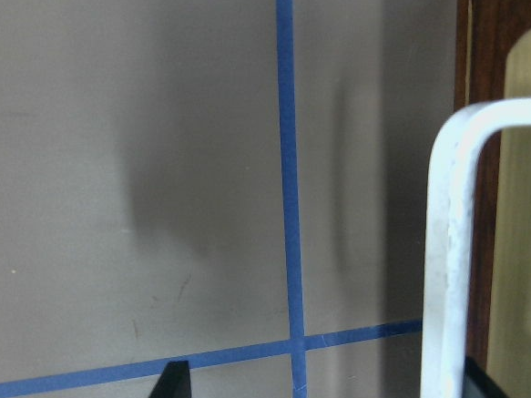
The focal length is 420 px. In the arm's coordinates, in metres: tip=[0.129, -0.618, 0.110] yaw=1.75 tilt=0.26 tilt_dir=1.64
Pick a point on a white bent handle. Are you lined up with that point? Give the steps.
White bent handle: pixel (461, 137)
Where the gripper would land: (256, 281)
Error right in the image ≈ 0.041 m
Error up in the image ≈ 0.084 m
Image right, in the arm's axes = (cos(yaw), sin(yaw)) = (cos(1.75), sin(1.75)) = (-0.178, 0.984)
Image up, in the arm's axes = (-sin(yaw), cos(yaw)) = (-0.984, -0.178)
Move = error right · image right + error up · image up = 0.041 · (-0.178, 0.984) + 0.084 · (-0.984, -0.178) = (-0.090, 0.025) m
Target = tip + move = (0.129, -0.618) + (-0.090, 0.025) = (0.039, -0.593) m
Length of the move = √((-0.090)² + 0.025²) = 0.093 m
Lined up (within 0.02 m)? 0.093 ≥ 0.02, so no
